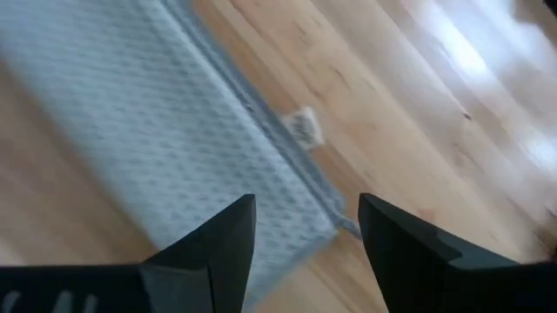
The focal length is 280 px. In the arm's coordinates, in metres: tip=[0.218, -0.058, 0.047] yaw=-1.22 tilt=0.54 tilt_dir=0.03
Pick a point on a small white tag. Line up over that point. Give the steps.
Small white tag: pixel (302, 126)
Spot straight below the gripper: (280, 203)
Error right in the image ~ 0.014 m
Error up in the image ~ 0.049 m
Image right, in the arm's axes = (cos(yaw), sin(yaw)) = (cos(-1.22), sin(-1.22)) = (0.344, -0.939)
Image up, in the arm's axes = (-sin(yaw), cos(yaw)) = (0.939, 0.344)
Move = error right * image right + error up * image up = 0.014 * (0.344, -0.939) + 0.049 * (0.939, 0.344) = (0.051, 0.004) m
New position = tip + move = (0.218, -0.058) + (0.051, 0.004) = (0.269, -0.054) m
Distance to move = sqrt(0.051**2 + 0.004**2) = 0.051 m
Lined up before moving (within 0.02 m)? 0.051 >= 0.02, so no
